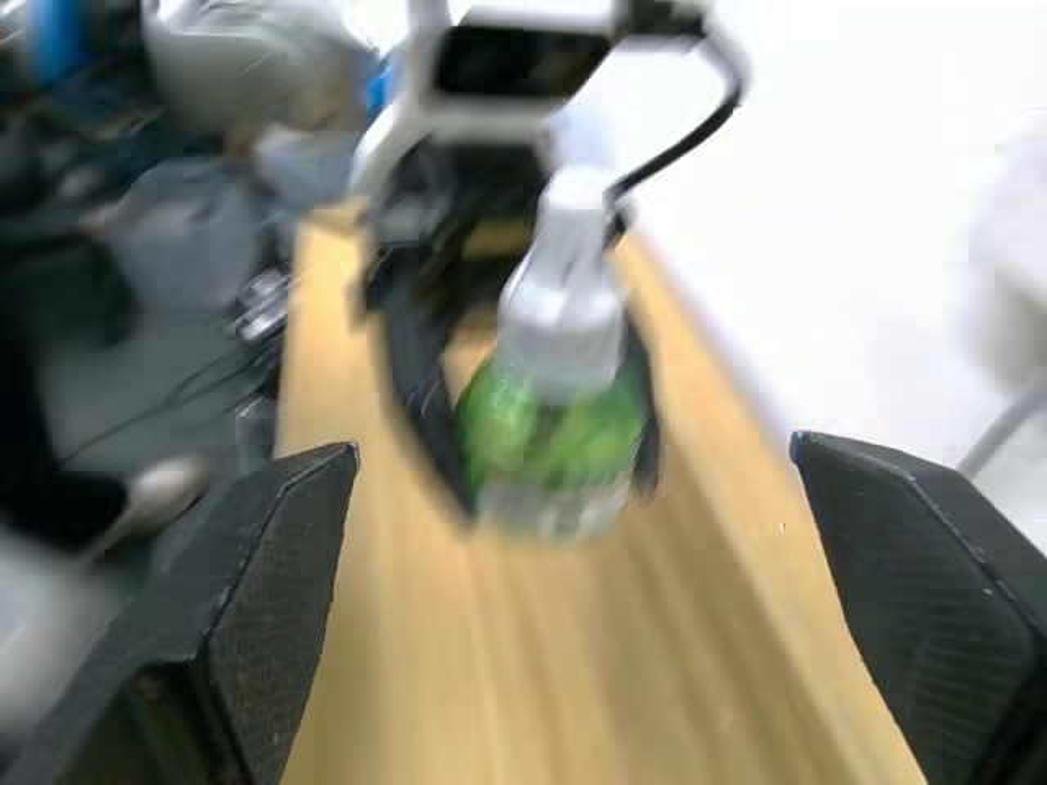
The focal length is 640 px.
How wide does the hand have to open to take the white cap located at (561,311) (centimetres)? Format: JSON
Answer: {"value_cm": 2.2}
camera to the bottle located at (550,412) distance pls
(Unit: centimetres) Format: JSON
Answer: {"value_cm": 13.8}
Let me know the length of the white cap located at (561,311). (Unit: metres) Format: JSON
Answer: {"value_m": 0.046}
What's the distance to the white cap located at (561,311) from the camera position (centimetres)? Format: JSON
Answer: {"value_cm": 12.4}
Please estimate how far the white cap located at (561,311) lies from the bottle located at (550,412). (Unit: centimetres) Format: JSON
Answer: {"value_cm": 2.5}
